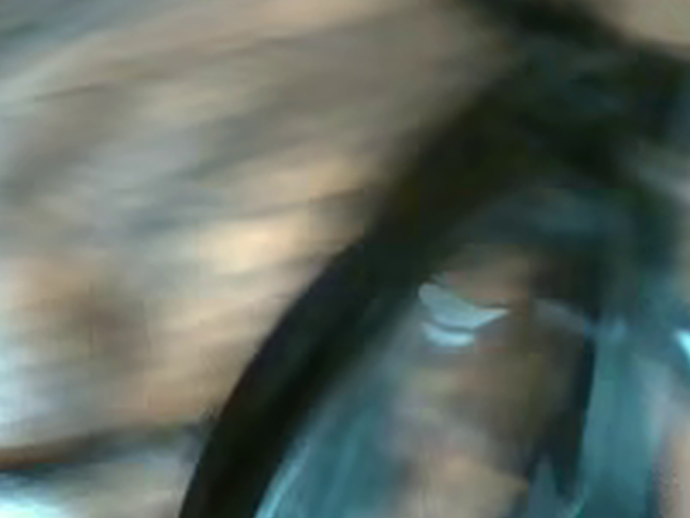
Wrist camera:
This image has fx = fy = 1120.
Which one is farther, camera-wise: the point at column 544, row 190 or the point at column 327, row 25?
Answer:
The point at column 544, row 190.
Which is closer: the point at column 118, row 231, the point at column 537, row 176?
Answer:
The point at column 118, row 231.
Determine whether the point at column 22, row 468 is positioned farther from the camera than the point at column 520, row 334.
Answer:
No.
